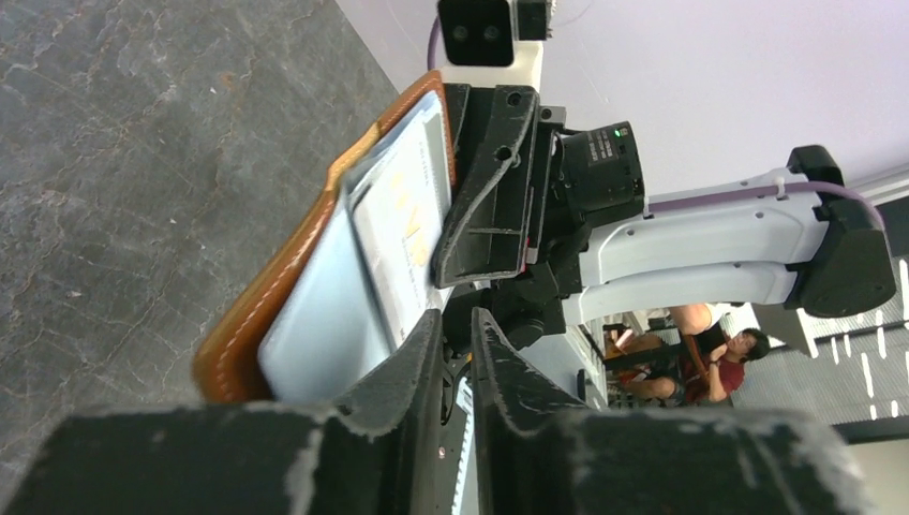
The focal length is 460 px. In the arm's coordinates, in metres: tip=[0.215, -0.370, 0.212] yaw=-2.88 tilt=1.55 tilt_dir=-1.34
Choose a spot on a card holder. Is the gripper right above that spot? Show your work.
Card holder: at (228, 376)
Where the gripper would land: (146, 432)
Gap right in the picture: about -0.061 m (as if seen from straight overhead; perspective puts the point's pixel right of the landing spot)
Gap up in the picture: about -0.039 m (as if seen from straight overhead; perspective puts the point's pixel above the landing spot)
Picture right, in the arm's axes = (cos(yaw), sin(yaw)) = (cos(-2.88), sin(-2.88)) = (-0.966, -0.259)
Picture up, in the arm's axes = (-sin(yaw), cos(yaw)) = (0.259, -0.966)
Move = gap right * picture right + gap up * picture up = -0.061 * (-0.966, -0.259) + (-0.039) * (0.259, -0.966) = (0.049, 0.053) m
New position = tip + move = (0.215, -0.370) + (0.049, 0.053) = (0.264, -0.317) m
Distance to move = sqrt(0.049^2 + 0.053^2) = 0.072 m
Lined up (within 0.02 m)? 0.072 >= 0.02, so no
